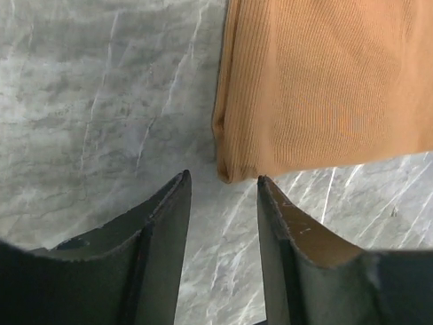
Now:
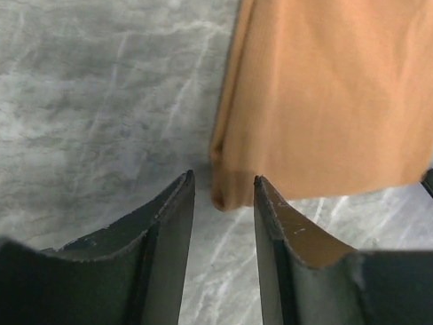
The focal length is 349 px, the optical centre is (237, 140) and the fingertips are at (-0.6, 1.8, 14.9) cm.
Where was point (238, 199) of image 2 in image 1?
[244, 171]
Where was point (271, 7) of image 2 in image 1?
out of view
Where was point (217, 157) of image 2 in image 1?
[220, 131]
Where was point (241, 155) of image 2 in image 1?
[243, 129]
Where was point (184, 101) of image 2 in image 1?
[182, 77]
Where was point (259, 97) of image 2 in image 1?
[256, 69]
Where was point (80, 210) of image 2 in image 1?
[89, 187]
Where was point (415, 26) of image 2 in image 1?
out of view
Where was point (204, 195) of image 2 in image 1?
[211, 169]
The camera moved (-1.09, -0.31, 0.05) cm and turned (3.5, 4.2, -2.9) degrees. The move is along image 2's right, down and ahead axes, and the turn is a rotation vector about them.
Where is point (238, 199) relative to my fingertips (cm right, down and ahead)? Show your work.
In image 1: (244, 171)
Lens distortion: small
Corrected for the turn = (244, 171) rotated by (-3.5, -4.2, 2.9) degrees = (216, 192)
Shift in x = 216 − 238 = -22 px
Pixels from centre = 216 − 237 = -21 px
Depth = (focal length × move right − pixels from centre × move ahead) ÷ shift = (349 × (-1.09) − (-21) × 0.05) ÷ (-22) = (-380.41 − (-1.05)) ÷ (-22) = -379.36 ÷ (-22) = 17.2 cm
Right of the camera = (x − centre x) × depth ÷ focal length = (238 − 237) × 17.2 ÷ 349 = 0.0 cm
Down from the camera = (y − centre y) × depth ÷ focal length = (199 − 140) × 17.2 ÷ 349 = 2.9 cm
From the fingertips = (right, down, depth) − fingertips = (0.0, 2.9, 17.2) − (-0.6, 1.8, 14.9) = (0.6, 1.1, 2.3) cm
Between the fingers? no
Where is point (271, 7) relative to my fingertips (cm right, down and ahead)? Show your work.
In image 1: out of view, so can't triangulate
Estimated depth ≈ 14.9 cm
Right of the camera = (x − centre x) × depth ÷ focal length = (271 − 237) × 14.9 ÷ 349 = 1.5 cm
Down from the camera = (y − centre y) × depth ÷ focal length = (7 − 140) × 14.9 ÷ 349 = -5.7 cm
From the fingertips = (right, down, depth) − fingertips = (1.5, -5.7, 14.9) − (-0.6, 1.8, 14.9) = (2.1, -7.5, 0.0) cm
Between the fingers? no
